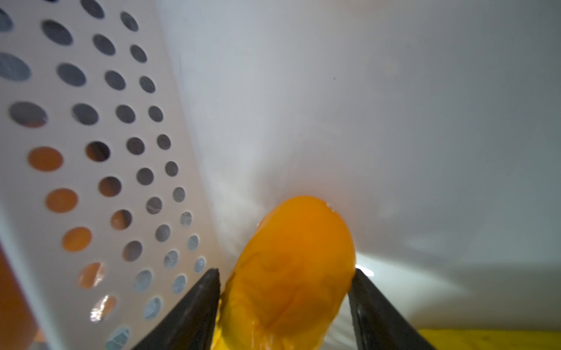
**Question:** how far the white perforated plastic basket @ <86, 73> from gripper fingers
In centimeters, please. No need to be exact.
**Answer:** about 12 centimeters

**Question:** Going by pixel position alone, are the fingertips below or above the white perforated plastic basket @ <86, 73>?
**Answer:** below

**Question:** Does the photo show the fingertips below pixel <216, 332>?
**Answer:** no

